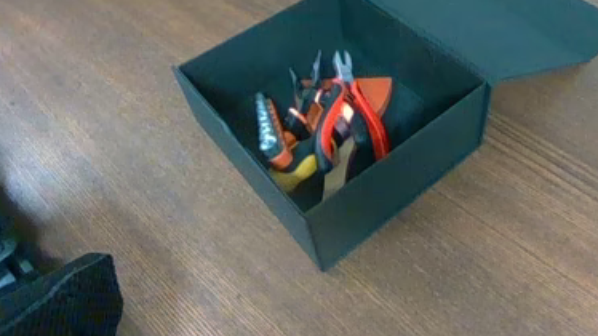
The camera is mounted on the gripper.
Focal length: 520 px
Q: Quick one: lateral offset from the jaws to the box at (474, 29)? I need it in mm. Reply in plain English.
A: 98 millimetres right or so.
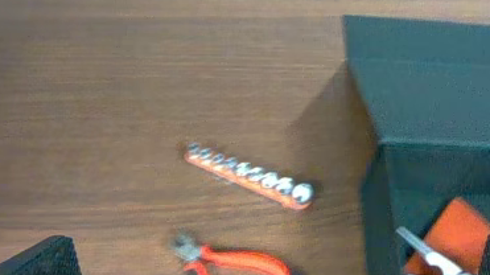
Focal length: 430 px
Q: Quick one: lateral offset from the jaws to the box at (482, 142)? I need it in mm. Reply in plain English.
A: 157 millimetres right or so.
